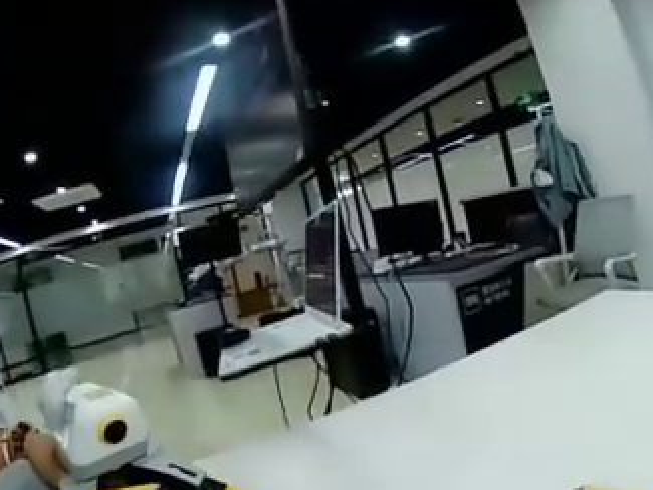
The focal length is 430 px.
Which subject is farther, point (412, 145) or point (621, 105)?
point (412, 145)

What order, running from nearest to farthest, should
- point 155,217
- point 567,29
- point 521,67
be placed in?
1. point 567,29
2. point 521,67
3. point 155,217

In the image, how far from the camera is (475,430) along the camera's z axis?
0.505 meters

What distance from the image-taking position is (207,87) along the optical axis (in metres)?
3.056

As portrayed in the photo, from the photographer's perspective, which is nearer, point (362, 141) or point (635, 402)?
point (635, 402)

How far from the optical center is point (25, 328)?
416.5 cm

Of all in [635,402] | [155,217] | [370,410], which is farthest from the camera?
[155,217]

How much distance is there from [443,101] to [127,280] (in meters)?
4.004

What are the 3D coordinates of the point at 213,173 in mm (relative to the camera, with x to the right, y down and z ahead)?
(-1304, -844, 4801)

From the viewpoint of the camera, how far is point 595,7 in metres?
1.885

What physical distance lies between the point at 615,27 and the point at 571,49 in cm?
34.4

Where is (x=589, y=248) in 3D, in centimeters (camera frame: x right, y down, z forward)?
(149.6, -2.0, 211.1)

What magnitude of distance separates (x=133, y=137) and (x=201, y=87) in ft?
4.584

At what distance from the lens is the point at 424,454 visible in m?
0.481

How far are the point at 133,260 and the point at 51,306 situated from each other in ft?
4.035

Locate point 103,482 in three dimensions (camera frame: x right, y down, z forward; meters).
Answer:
(-0.187, 0.186, 0.273)

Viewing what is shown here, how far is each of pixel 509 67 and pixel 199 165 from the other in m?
3.422

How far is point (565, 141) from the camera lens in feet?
7.166

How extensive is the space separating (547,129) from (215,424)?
2.791 meters

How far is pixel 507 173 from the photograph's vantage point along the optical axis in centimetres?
351.9

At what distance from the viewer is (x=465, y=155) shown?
12.868 ft

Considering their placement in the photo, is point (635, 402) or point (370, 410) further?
point (370, 410)

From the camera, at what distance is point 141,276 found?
4.694m
